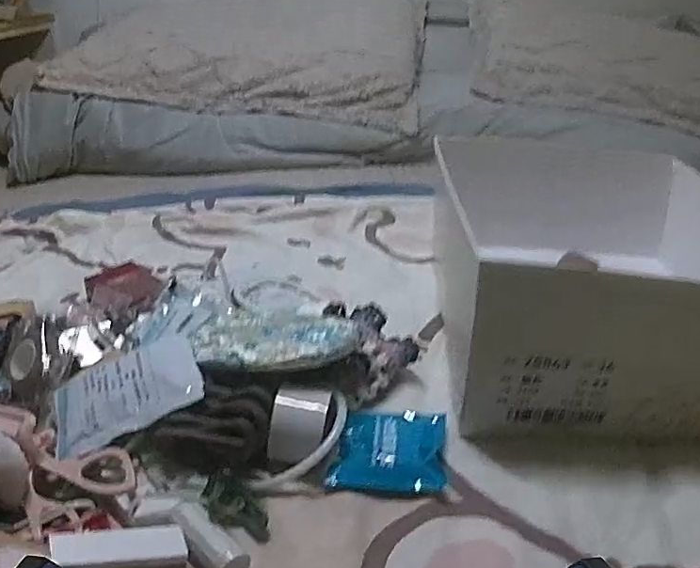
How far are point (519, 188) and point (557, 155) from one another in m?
0.052

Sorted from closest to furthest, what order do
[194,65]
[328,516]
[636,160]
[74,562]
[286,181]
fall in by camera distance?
1. [74,562]
2. [328,516]
3. [636,160]
4. [286,181]
5. [194,65]

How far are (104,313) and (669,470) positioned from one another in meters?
0.380

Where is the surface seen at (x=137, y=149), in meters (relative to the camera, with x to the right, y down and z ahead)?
(-0.353, -0.241, 0.932)

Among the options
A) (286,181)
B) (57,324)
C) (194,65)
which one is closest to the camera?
(57,324)

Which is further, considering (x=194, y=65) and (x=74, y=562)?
(x=194, y=65)

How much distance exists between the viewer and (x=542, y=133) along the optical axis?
0.930 meters

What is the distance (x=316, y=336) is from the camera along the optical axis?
32.0 centimetres

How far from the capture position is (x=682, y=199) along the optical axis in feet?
1.679

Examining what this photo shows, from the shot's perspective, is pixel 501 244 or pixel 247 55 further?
pixel 247 55

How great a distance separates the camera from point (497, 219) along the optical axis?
56.3 centimetres

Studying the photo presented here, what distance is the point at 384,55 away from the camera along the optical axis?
967mm

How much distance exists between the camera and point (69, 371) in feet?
1.044

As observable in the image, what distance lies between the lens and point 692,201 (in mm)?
500

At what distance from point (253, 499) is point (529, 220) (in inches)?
16.05

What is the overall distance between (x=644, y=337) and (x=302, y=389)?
0.612 ft

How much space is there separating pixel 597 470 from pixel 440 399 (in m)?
0.107

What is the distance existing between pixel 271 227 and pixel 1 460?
392 millimetres

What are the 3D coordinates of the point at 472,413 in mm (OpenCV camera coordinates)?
(69, 70, 314)

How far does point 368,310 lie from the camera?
38.3 centimetres

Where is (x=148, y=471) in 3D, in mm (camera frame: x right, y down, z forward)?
(-107, 97, 283)

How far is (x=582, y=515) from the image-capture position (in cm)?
27.3

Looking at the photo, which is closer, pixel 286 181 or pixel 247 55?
pixel 286 181
